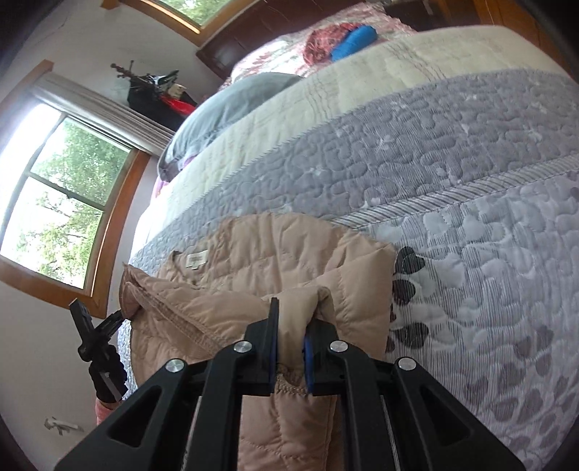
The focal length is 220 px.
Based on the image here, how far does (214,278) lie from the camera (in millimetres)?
296

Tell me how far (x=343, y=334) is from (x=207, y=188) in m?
0.42

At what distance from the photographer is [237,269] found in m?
0.27

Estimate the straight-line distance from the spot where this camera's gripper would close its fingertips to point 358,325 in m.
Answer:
0.05

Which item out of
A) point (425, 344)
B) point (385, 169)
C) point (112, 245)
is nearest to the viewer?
point (425, 344)

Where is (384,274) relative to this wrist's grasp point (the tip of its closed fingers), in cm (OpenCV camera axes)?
(6.8, -1.6, 2.1)

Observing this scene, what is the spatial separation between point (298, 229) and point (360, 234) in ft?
0.21

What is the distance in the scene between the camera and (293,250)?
220 mm

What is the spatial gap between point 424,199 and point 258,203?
220 mm

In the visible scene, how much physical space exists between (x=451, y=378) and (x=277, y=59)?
2042 mm

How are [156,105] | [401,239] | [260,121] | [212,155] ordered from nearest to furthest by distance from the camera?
[401,239]
[260,121]
[212,155]
[156,105]

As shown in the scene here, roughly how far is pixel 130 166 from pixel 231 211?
5.956ft

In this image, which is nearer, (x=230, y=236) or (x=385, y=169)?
(x=385, y=169)

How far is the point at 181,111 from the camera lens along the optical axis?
1.69m

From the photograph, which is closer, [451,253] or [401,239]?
[451,253]

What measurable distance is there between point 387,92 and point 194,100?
241.7cm

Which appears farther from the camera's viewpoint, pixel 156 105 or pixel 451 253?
pixel 156 105

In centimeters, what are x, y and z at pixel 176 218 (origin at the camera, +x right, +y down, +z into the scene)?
(-29.1, -7.1, 51.9)

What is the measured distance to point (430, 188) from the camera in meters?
0.17

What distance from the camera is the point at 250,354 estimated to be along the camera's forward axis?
0.07 metres

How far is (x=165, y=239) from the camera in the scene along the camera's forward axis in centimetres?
52.6

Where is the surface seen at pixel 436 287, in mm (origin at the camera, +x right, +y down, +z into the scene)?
(115, 32, 143)

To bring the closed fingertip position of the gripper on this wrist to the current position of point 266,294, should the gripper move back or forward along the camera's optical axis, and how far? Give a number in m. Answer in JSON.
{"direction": "forward", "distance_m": 0.099}

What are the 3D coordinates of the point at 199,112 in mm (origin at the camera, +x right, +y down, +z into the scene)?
(-391, -582, 782)

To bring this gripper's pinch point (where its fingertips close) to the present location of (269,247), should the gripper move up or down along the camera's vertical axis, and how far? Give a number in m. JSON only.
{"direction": "up", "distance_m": 0.034}

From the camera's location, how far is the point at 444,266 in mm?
144

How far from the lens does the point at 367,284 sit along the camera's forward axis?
0.14m
